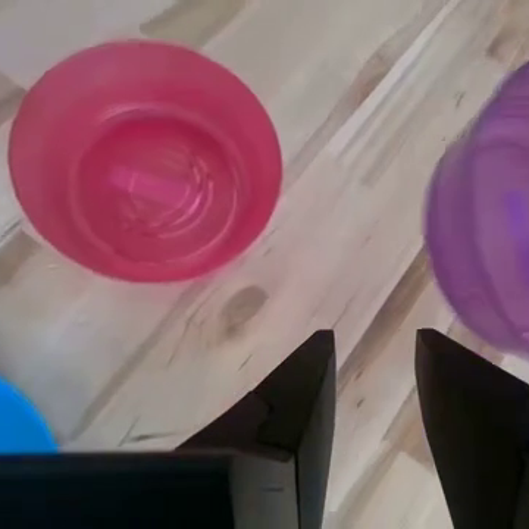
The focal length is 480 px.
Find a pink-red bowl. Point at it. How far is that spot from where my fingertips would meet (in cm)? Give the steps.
Where the fingertips would meet: pixel (384, 349), depth ≈ 10.9 cm
Pink-red bowl: pixel (146, 156), depth ≈ 26.0 cm
Forward = object depth - fingertip depth = 26.0 - 10.9 = 15.1 cm
Right of the fingertips ≈ -11.5 cm
Down from the fingertips ≈ -8.0 cm
Total distance = √(forward² + right² + down²) = √(15.1² + (-11.5)² + (-8.0)²) = 20.6 cm
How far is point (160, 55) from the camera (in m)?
0.234
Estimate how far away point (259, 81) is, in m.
0.293
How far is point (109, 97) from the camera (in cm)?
24.5
